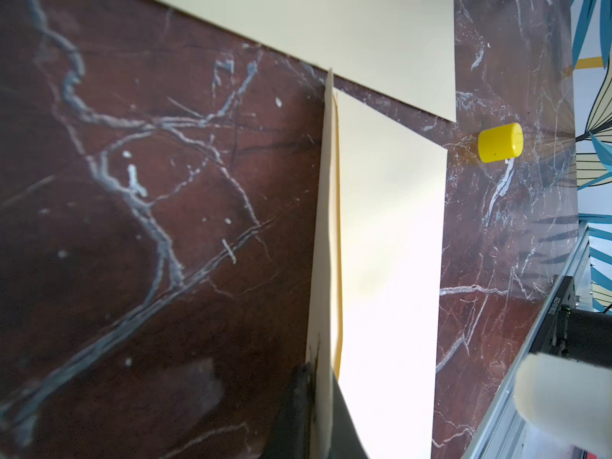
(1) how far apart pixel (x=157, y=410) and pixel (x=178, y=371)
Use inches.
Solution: 0.4 in
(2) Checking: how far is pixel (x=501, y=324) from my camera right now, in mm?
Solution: 250 mm
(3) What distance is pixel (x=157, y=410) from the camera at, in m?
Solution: 0.081 m
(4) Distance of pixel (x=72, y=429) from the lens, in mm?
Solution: 70 mm
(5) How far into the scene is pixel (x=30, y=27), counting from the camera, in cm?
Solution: 6.4 cm
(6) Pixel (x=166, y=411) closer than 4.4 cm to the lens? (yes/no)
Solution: No
